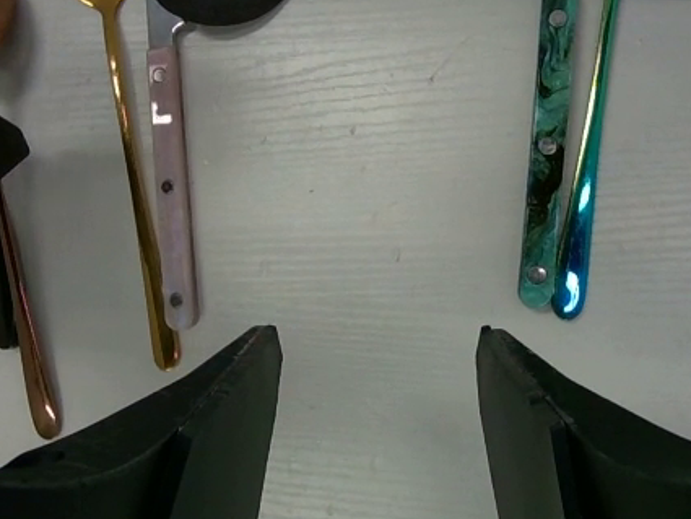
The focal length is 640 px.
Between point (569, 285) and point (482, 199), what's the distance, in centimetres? roughly 4.4 centimetres
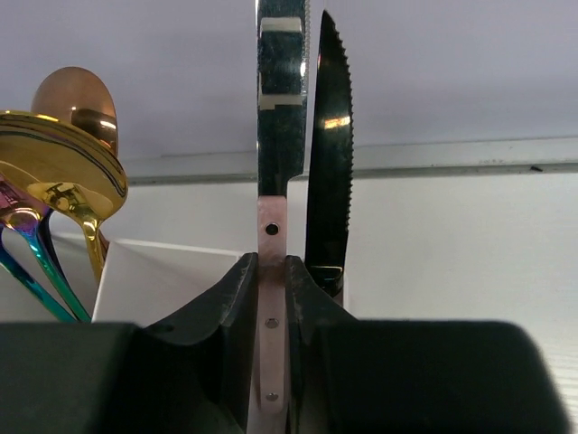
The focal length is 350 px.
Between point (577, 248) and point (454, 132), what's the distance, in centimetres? roughly 10.6 centimetres
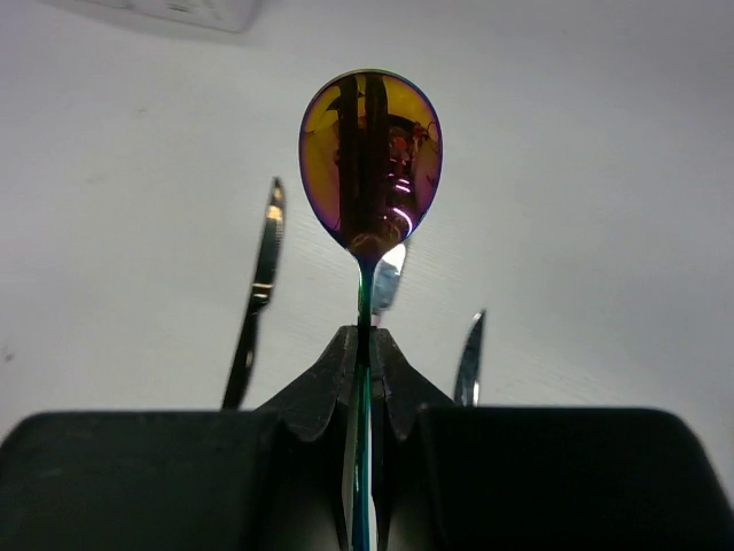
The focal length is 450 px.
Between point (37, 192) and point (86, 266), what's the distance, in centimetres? roughly 11.1 centimetres
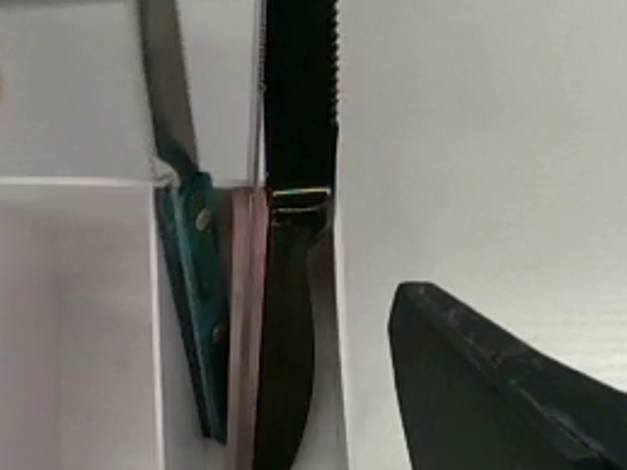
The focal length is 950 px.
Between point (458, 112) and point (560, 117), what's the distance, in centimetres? roughly 3.4 centimetres
